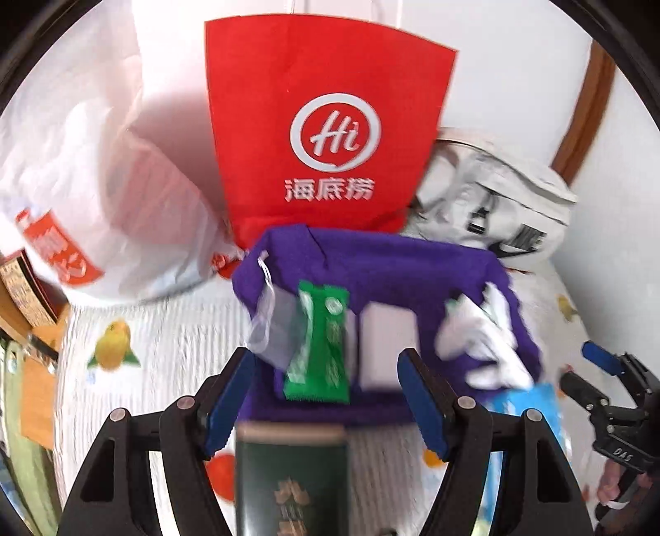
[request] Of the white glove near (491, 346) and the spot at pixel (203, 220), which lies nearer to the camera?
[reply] The white glove near (491, 346), I think.
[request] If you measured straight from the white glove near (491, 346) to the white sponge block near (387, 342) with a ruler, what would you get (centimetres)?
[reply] Close to 10.6 cm.
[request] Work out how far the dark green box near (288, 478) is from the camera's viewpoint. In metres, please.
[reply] 0.129 m.
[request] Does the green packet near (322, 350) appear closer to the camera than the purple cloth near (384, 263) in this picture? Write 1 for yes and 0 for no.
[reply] 1
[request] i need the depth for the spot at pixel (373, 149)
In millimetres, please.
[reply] It's about 223 mm away.
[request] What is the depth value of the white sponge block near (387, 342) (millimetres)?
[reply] I'd estimate 224 mm.
